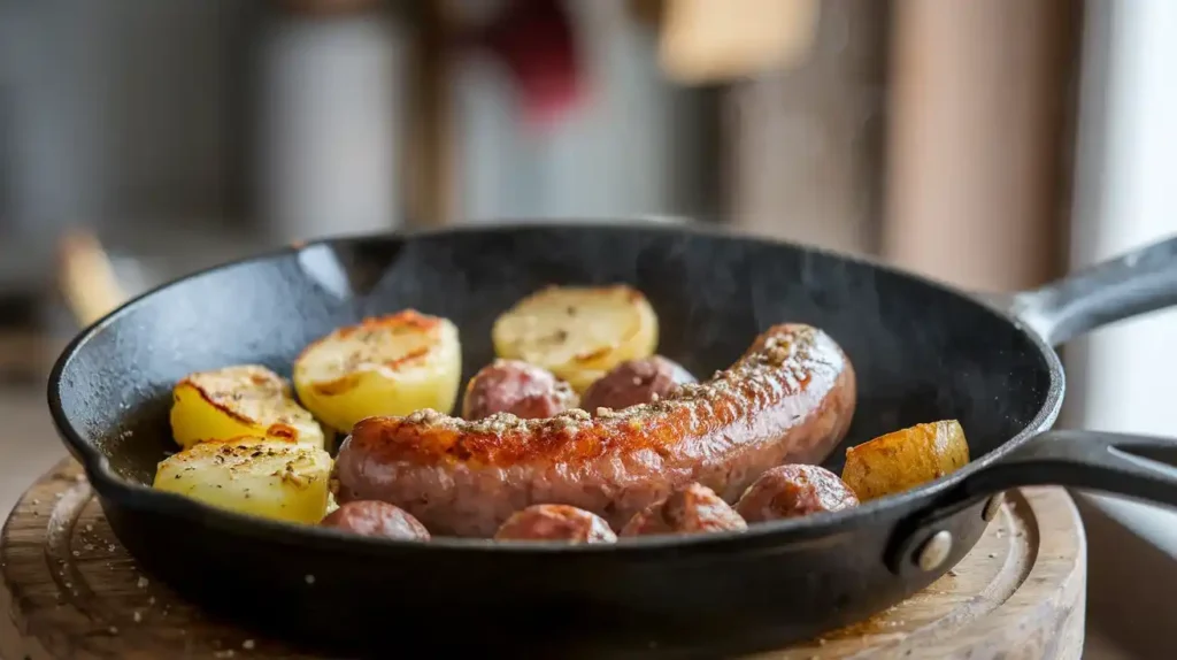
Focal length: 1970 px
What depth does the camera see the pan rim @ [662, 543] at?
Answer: 42.5 cm.
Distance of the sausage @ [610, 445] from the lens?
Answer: 49.3 cm.
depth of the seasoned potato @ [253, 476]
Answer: 50.4 cm.
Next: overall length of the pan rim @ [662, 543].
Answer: 22.2 cm.
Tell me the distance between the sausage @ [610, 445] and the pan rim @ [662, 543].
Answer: 7.0 cm.
